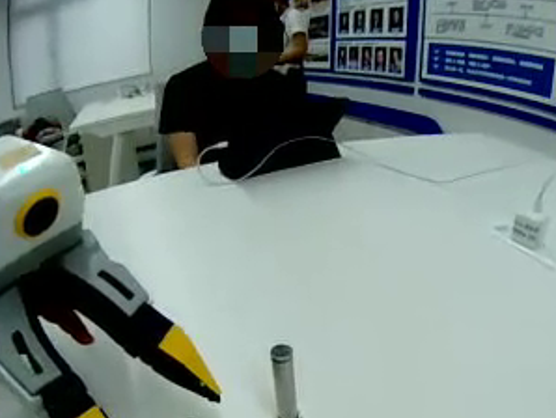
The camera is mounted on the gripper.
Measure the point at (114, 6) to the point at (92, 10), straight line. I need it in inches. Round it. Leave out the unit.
10

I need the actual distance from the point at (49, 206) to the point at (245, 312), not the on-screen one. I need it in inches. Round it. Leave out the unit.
7

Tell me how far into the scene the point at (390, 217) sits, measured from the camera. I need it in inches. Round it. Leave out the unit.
19

